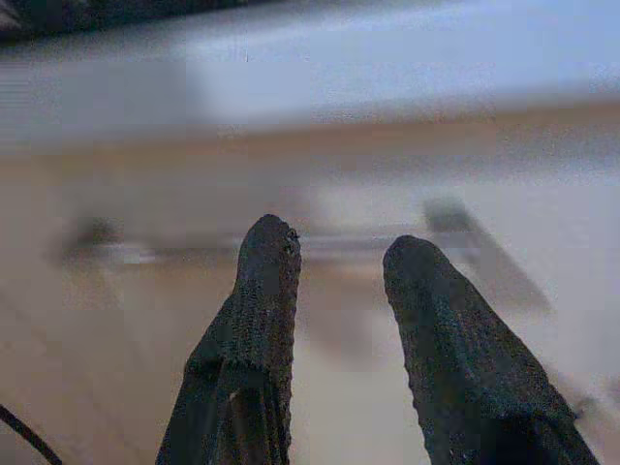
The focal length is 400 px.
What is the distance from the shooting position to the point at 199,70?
0.14 meters

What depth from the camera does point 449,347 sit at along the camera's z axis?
0.07 m

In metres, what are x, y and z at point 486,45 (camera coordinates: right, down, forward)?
(0.052, -0.057, 0.116)

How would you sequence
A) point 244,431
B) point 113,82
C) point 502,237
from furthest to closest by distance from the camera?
point 502,237
point 113,82
point 244,431

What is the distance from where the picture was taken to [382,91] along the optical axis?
0.420ft

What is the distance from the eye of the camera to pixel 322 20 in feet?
0.40

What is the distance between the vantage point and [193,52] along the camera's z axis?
133mm

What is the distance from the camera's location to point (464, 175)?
15.0 cm

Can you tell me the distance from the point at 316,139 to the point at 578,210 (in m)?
0.11

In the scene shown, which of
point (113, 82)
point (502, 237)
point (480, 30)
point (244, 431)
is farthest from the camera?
point (502, 237)

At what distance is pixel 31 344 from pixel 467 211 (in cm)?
30.4

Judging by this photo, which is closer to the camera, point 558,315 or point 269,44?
point 269,44

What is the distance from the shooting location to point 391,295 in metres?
0.10

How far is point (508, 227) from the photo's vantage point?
0.16 m

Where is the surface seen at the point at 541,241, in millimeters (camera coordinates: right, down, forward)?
(97, 2, 166)

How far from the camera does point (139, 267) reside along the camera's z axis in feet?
0.66

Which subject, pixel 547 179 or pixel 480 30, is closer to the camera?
pixel 480 30

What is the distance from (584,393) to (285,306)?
0.766 ft

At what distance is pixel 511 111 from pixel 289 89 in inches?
2.99

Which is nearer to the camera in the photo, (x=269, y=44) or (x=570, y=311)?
(x=269, y=44)

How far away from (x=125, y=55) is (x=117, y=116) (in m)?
0.02

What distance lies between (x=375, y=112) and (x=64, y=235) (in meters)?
0.17

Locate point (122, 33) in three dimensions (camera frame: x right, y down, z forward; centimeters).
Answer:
(-6.8, -7.2, 13.7)
